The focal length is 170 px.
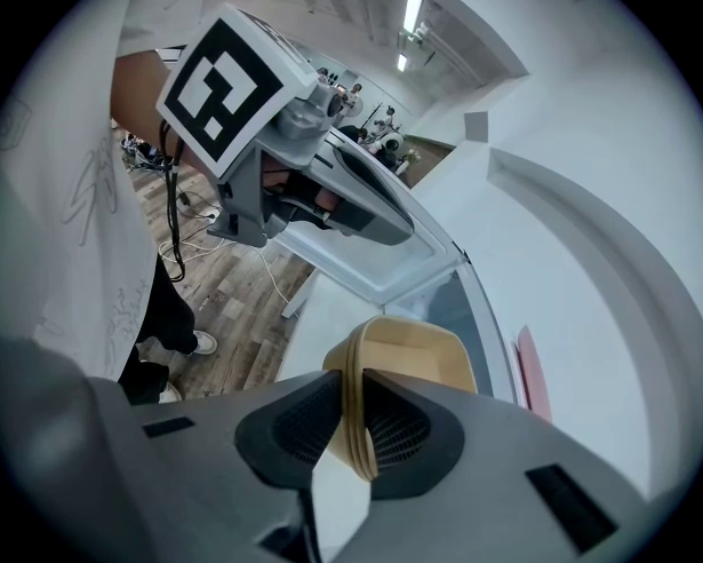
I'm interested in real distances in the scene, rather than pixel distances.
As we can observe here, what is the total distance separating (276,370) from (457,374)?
0.97 m

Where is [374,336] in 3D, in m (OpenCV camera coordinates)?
(0.021, 0.050, 0.150)

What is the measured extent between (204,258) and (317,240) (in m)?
1.00

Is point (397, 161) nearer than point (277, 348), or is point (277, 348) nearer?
point (277, 348)

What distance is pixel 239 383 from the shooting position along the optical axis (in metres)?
0.71

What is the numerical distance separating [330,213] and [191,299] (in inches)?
42.19

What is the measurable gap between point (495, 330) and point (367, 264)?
265 millimetres

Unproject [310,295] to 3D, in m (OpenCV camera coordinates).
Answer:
(-0.087, 0.030, 0.356)

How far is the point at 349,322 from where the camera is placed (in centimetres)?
37.9

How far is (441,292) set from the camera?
416 millimetres

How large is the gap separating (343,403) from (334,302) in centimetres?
28.2

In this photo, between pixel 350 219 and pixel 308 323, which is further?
pixel 308 323

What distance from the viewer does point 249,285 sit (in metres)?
0.99

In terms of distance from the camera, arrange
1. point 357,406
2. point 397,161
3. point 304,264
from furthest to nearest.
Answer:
point 397,161, point 304,264, point 357,406

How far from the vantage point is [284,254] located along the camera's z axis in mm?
1249

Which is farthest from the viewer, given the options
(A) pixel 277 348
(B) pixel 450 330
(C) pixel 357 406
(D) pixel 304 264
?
(D) pixel 304 264

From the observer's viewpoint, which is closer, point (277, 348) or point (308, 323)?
point (308, 323)

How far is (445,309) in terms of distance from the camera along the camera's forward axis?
0.47m

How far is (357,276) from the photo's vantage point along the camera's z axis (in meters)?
0.39

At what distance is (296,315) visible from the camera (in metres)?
1.08

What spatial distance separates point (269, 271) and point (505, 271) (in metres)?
1.32

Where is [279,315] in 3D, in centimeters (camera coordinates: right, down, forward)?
(-45.2, 21.1, 102.2)

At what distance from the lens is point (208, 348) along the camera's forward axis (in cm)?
66.7
